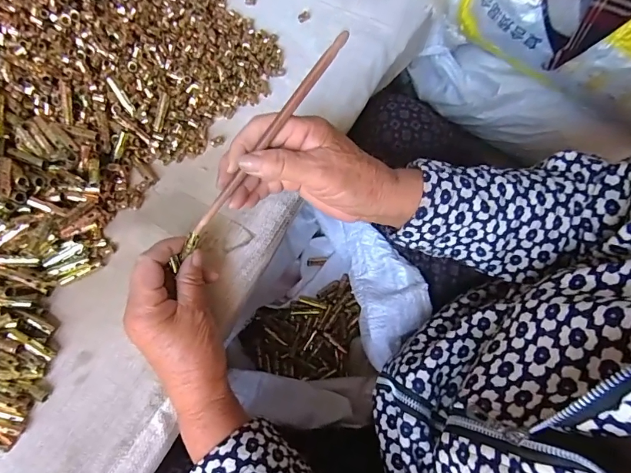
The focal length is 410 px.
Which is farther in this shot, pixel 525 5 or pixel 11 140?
pixel 525 5

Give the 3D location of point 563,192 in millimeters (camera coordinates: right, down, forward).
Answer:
(193, -34, 336)

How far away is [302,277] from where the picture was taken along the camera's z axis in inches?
23.63

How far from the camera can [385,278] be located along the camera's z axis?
19.07 inches

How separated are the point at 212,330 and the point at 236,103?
0.813ft

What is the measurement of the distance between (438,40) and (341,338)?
1.434 feet

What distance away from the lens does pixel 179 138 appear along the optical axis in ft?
1.34

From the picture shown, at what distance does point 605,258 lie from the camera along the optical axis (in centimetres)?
30.1

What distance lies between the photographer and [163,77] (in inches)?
16.03

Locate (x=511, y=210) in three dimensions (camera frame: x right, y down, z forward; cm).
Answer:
(15.2, -2.0, 33.2)

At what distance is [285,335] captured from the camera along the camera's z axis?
587 mm

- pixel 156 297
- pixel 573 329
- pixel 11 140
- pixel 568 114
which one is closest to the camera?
pixel 573 329

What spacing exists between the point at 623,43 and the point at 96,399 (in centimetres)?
63.7

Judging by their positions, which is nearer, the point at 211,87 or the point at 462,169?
the point at 462,169

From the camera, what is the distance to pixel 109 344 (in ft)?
1.11

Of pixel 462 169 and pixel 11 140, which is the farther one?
pixel 11 140

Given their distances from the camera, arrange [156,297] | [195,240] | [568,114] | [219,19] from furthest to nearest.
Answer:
1. [568,114]
2. [219,19]
3. [195,240]
4. [156,297]

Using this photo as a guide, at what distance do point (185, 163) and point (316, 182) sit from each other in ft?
0.60

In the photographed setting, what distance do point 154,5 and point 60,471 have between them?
1.425 ft

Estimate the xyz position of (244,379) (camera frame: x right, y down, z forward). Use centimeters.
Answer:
(-8.1, 16.2, 46.1)

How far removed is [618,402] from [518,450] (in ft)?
0.18

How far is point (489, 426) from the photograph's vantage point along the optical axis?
24.3 centimetres

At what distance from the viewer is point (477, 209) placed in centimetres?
32.8
